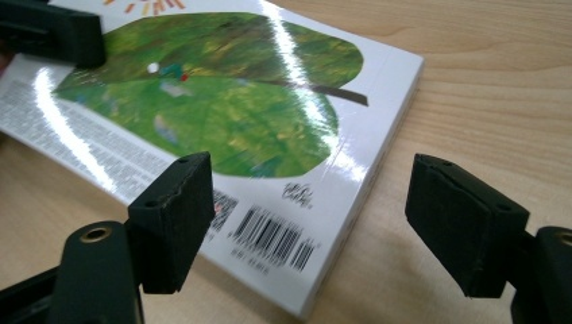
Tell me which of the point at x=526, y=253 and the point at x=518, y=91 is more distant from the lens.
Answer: Looks like the point at x=518, y=91.
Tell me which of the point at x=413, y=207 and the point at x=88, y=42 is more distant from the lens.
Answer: Looks like the point at x=88, y=42.
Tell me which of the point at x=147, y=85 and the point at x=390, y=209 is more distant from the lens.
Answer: Looks like the point at x=147, y=85.
